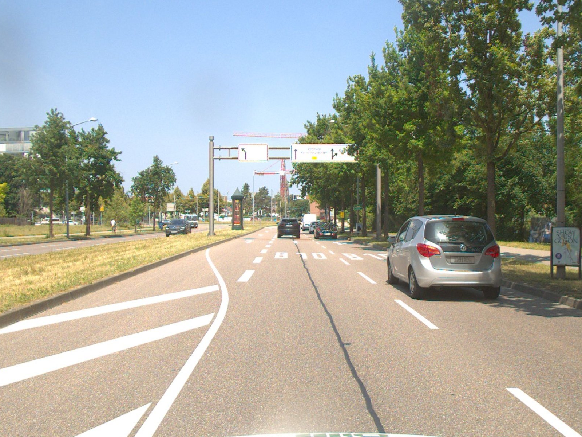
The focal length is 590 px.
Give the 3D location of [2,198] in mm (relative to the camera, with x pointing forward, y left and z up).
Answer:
(39702, 19160, 1288)

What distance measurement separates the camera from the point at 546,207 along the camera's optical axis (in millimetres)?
38879

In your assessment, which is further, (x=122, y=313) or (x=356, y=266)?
(x=356, y=266)

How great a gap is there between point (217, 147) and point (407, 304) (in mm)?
34163

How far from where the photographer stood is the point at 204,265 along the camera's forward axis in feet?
63.3

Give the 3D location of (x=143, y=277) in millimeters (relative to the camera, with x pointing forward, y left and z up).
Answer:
(15131, 3755, -1422)

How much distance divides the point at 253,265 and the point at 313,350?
500 inches

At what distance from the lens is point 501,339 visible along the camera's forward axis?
7568 mm

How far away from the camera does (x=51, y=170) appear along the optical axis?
47750 mm

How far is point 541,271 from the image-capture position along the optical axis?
15.9 metres

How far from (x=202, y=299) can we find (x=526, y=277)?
25.5 feet

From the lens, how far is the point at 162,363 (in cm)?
625

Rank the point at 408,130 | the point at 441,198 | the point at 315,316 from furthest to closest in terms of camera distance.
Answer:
the point at 441,198 → the point at 408,130 → the point at 315,316

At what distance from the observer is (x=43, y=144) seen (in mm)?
48689

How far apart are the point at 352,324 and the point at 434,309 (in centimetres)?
218

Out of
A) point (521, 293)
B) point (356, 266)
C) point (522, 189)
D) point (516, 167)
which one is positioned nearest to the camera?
point (521, 293)

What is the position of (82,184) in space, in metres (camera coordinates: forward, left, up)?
(56.76, 19.84, 3.07)

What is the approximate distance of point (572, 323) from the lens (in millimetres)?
8691

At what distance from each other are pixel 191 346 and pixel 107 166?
54421mm

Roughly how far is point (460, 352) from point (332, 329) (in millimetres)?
2054

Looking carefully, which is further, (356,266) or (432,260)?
(356,266)

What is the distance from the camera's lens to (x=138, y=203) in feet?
256

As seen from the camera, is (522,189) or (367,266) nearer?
(367,266)
